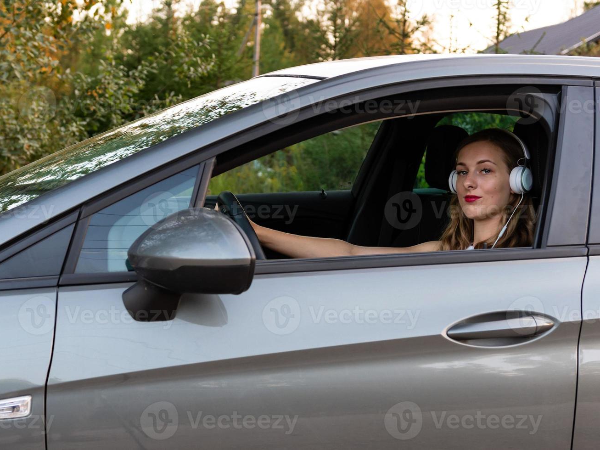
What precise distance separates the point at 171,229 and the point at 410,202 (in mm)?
2044

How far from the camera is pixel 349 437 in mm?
1575

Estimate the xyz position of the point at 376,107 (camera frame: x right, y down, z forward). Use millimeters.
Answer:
(222, -339, 1938)

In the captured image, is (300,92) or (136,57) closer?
(300,92)

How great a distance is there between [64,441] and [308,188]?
607 centimetres

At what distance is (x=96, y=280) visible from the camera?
63.0 inches

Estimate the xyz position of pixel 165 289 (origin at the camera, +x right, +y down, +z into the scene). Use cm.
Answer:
(-31, 15, 155)

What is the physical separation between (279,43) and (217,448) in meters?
22.8

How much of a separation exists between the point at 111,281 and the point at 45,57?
4917 millimetres

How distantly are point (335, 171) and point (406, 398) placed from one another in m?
6.13

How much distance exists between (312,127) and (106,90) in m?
5.15

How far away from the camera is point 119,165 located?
1.67 metres

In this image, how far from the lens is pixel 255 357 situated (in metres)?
1.56

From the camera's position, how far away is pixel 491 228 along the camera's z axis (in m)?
2.33

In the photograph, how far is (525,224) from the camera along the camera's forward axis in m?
2.16

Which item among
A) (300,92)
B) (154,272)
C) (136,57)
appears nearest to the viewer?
(154,272)

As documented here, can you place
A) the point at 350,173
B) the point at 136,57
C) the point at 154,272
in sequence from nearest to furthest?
the point at 154,272, the point at 350,173, the point at 136,57

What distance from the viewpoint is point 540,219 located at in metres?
1.87

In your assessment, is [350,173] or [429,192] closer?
[429,192]

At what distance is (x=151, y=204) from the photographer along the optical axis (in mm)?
1687

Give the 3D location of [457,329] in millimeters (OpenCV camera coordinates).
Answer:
(391, 258, 1655)

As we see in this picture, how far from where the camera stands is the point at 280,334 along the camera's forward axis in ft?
5.23
